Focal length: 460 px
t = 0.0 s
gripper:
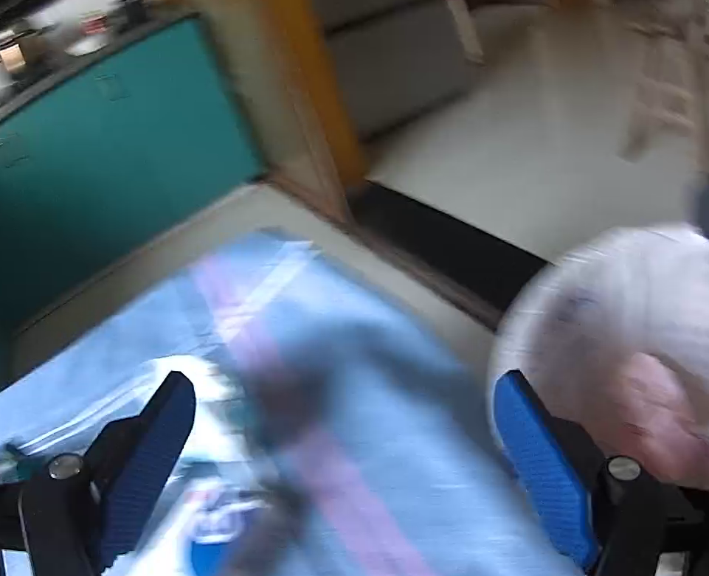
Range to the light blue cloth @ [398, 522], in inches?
7.7 in
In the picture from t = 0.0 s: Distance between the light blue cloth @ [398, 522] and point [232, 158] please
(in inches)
67.8 in
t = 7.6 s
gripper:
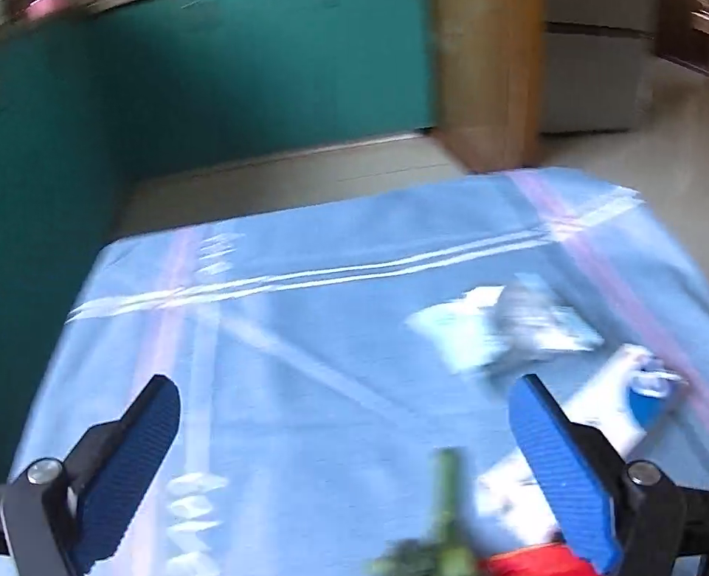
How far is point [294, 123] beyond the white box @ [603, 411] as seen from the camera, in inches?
57.8 in
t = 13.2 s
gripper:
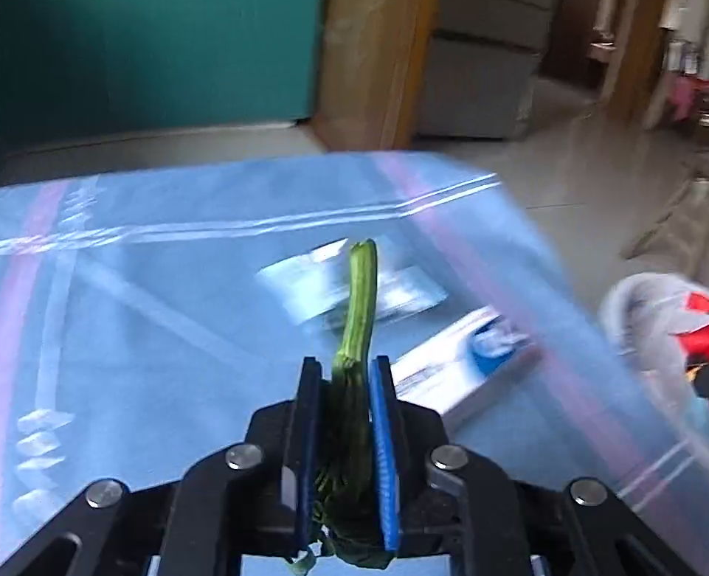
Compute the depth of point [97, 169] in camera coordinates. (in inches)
53.5 in
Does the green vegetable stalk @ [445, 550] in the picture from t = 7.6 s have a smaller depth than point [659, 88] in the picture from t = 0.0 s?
yep
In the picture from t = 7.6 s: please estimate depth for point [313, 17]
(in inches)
56.5 in
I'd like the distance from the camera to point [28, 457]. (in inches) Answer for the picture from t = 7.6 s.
9.2 in
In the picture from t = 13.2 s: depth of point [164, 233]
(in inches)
13.5 in
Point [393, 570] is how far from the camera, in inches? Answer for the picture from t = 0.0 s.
7.0 in
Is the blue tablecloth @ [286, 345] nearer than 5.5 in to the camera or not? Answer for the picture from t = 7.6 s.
nope
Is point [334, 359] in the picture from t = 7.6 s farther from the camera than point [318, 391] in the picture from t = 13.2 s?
yep
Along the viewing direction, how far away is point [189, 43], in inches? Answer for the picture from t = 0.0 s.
55.9 in
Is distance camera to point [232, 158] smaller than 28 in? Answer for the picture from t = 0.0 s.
nope
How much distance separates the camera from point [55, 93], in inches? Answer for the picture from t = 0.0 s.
48.5 in
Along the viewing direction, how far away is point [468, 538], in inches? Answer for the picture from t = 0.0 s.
7.0 in
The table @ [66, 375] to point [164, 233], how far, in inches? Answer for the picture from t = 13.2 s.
6.0 in
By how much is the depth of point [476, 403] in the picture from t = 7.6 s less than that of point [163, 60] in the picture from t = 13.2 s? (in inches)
45.5 in
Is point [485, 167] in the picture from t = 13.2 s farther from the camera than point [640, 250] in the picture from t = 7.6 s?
yep
